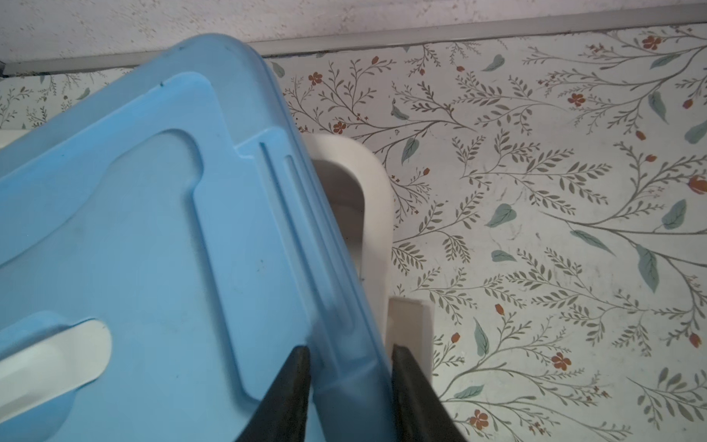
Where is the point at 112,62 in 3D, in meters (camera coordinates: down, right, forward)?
(-0.246, -0.401, 0.417)

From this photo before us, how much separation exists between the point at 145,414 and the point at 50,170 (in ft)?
0.44

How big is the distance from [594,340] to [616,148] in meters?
0.18

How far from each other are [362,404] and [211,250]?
3.26 inches

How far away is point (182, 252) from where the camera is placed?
11.4cm

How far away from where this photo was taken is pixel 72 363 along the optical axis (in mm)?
113

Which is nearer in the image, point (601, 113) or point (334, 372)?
point (334, 372)

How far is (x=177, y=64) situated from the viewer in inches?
4.92

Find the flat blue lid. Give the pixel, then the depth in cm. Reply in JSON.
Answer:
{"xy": [144, 229], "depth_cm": 12.0}

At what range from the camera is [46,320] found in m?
0.12

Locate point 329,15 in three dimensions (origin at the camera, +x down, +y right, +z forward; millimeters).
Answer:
(-261, -32, 343)

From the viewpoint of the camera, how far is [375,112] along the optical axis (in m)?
0.31

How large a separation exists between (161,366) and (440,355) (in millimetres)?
235

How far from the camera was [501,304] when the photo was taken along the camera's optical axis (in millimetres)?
258

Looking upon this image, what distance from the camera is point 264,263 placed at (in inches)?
4.18

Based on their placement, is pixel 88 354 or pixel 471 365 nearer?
pixel 88 354

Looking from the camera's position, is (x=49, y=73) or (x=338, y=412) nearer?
(x=338, y=412)

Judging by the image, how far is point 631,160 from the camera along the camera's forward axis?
0.26 metres
